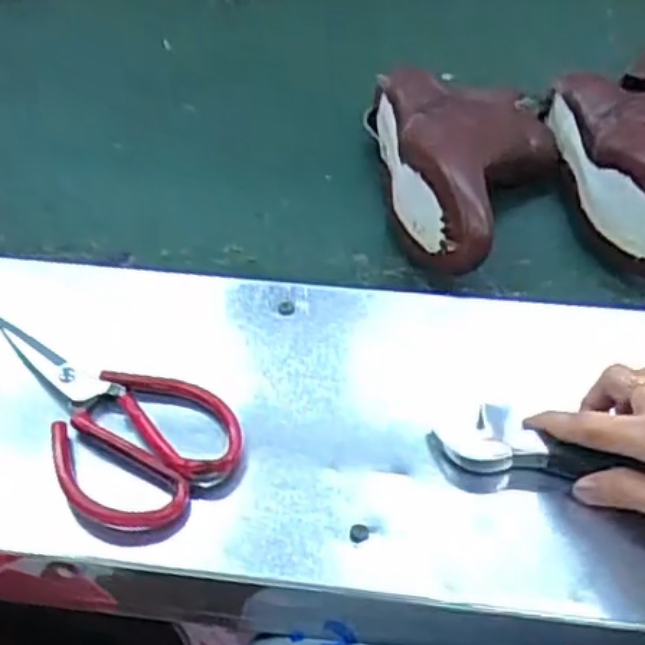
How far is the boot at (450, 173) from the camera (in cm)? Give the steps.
Edges: (441, 77), (441, 275)
Actual span ≈ 15.4 cm
Apparent span = 275 − 77 = 198 px
Focal length ≈ 850 px
Depth = focal length × actual span ÷ apparent span = 850 × 15.4 ÷ 198 = 66.1 cm
